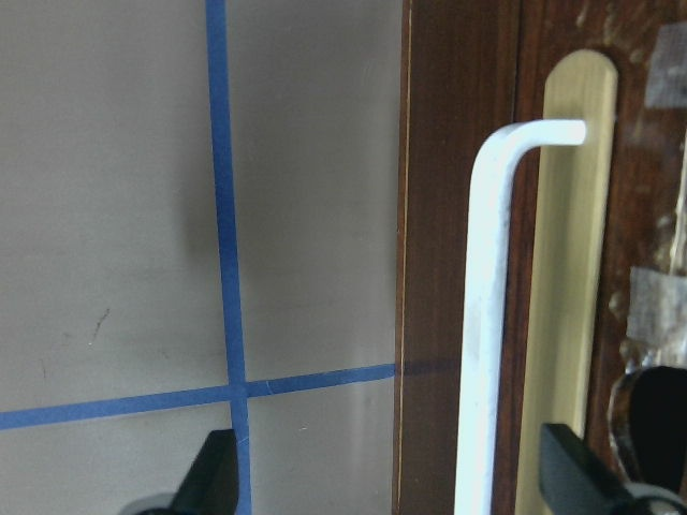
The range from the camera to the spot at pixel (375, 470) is 33.6 cm.
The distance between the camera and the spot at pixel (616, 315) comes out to 14.5 cm.
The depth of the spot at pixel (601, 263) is 14.9 cm.
